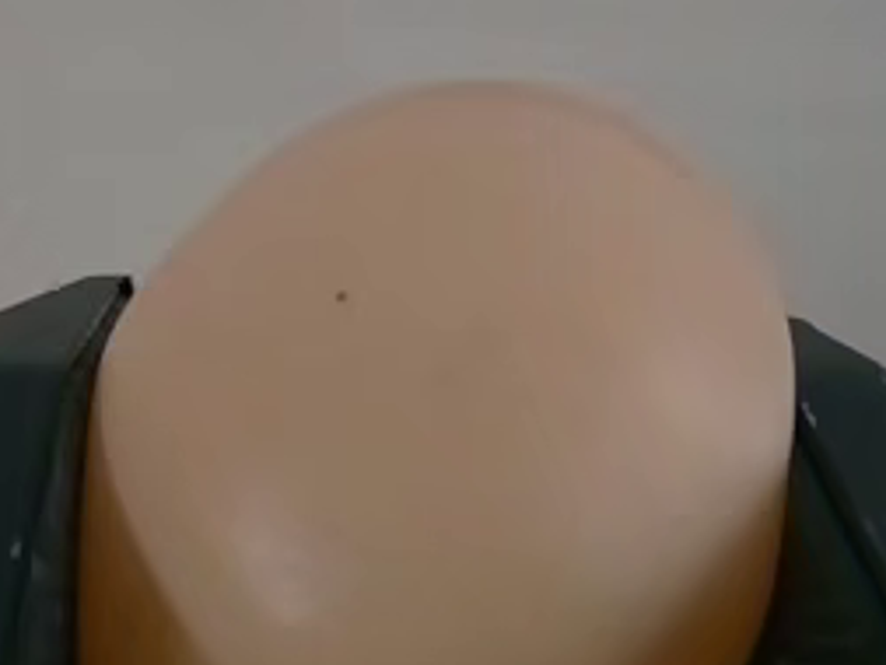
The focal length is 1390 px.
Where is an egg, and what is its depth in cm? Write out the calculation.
Pixel: (435, 470)
Edges: (85, 504), (782, 504)
Apparent span = 782 − 85 = 697 px
Physical span ≈ 3.6 cm
Distance = focal length × physical span ÷ apparent span = 1390 × 3.6 ÷ 697 = 7.2 cm
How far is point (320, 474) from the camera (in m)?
0.068
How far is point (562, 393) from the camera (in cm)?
6.9
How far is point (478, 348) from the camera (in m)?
0.070
